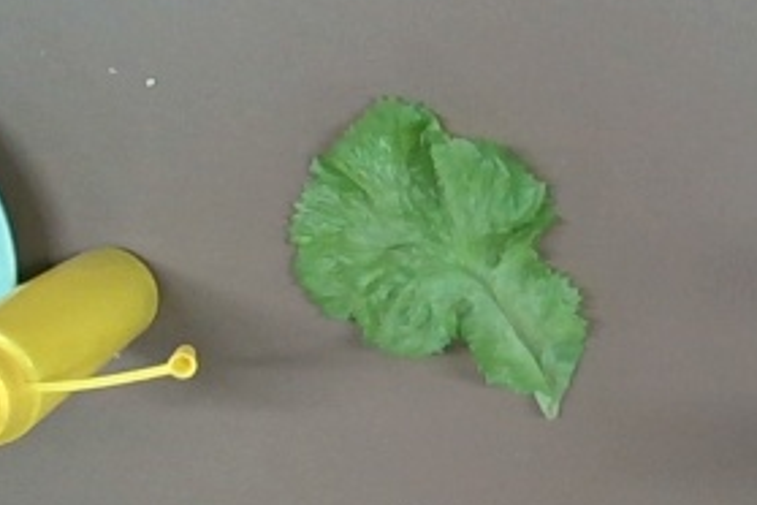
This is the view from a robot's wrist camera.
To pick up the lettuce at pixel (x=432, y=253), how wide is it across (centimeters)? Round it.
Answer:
Approximately 15 centimeters.
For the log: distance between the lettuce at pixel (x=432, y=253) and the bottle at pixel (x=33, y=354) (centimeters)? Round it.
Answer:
Approximately 18 centimeters.
